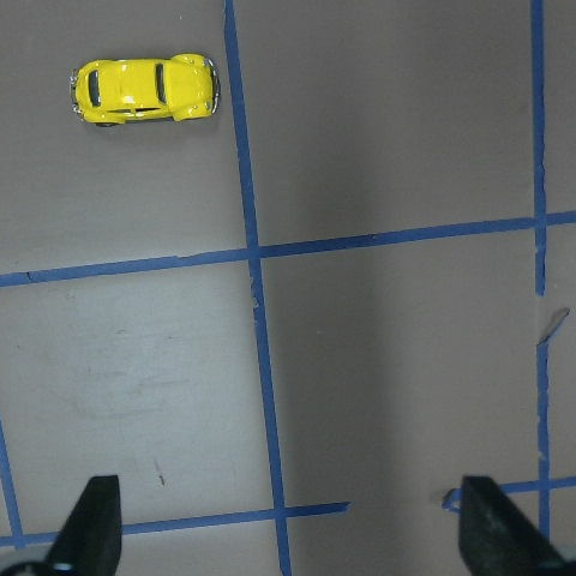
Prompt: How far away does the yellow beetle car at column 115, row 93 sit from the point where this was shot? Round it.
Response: 42 cm.

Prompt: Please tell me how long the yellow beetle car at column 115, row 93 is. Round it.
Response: 11 cm.

